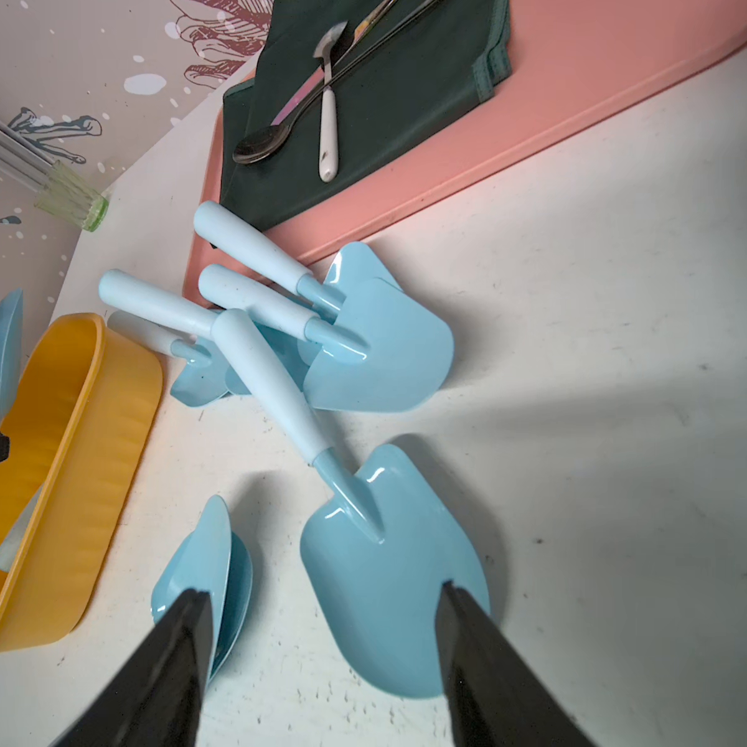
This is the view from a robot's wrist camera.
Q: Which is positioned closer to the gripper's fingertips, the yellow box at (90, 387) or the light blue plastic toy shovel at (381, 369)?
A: the light blue plastic toy shovel
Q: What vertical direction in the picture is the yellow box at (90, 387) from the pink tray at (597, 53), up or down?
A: down
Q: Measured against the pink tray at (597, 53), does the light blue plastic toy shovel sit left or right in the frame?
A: left
